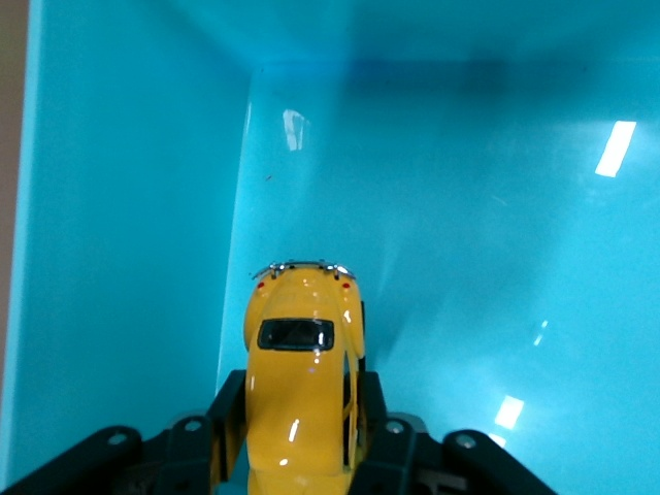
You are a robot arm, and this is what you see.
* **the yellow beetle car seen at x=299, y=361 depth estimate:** 133 millimetres.
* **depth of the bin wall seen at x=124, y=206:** 145 millimetres.
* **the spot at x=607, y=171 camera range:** 153 millimetres.
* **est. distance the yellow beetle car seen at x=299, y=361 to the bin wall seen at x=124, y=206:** 85 millimetres.
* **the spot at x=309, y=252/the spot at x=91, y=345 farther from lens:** The spot at x=309, y=252.
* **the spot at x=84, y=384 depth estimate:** 140 millimetres.
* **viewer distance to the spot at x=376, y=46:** 170 millimetres.
